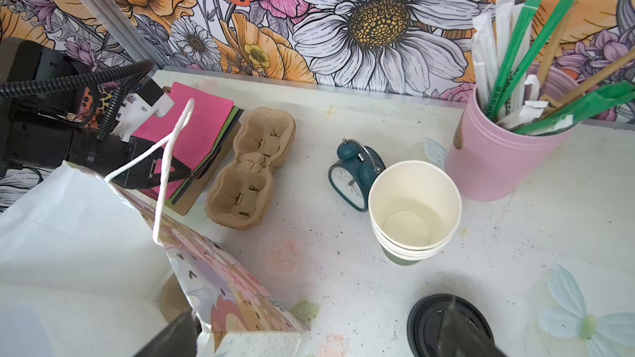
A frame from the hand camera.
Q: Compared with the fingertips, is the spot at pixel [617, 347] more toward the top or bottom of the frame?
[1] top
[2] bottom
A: [2]
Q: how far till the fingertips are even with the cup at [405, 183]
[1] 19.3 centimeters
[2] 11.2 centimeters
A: [1]
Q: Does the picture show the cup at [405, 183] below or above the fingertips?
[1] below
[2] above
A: [2]
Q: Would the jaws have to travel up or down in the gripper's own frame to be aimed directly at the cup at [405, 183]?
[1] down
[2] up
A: [1]
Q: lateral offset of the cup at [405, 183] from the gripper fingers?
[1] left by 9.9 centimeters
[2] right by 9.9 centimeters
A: [2]
